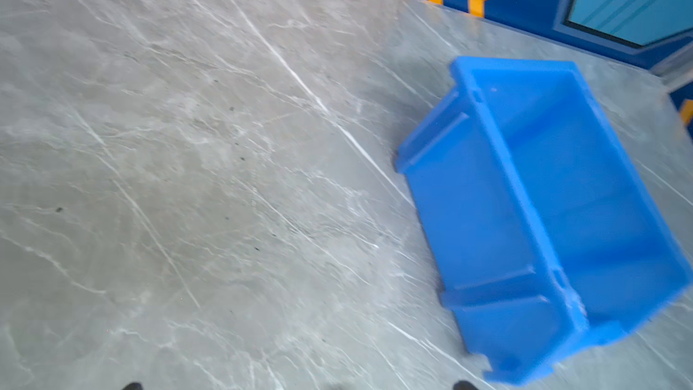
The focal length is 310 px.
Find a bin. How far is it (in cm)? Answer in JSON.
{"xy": [484, 180], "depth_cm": 24.4}
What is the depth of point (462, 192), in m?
0.269
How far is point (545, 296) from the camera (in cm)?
20.9
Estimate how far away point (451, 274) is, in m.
0.296
